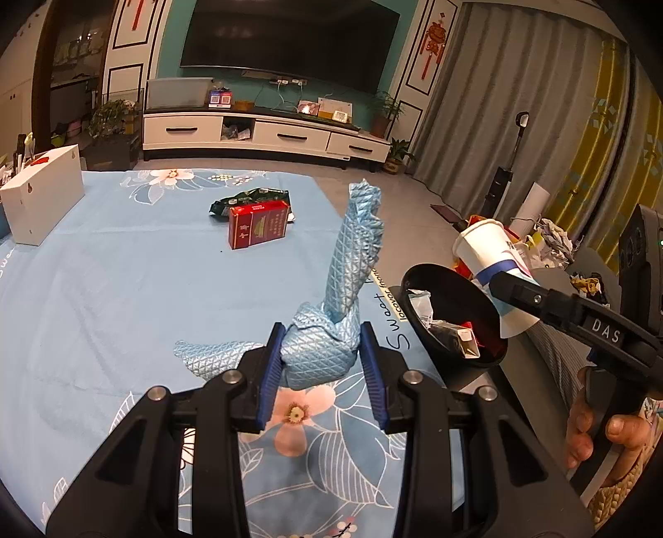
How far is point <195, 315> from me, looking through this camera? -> 0.254 metres
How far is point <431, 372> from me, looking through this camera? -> 0.269 metres
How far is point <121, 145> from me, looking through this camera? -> 1.121 metres
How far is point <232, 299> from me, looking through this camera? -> 0.285 metres
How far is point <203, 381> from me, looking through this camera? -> 0.202 metres
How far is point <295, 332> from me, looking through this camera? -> 0.108 metres
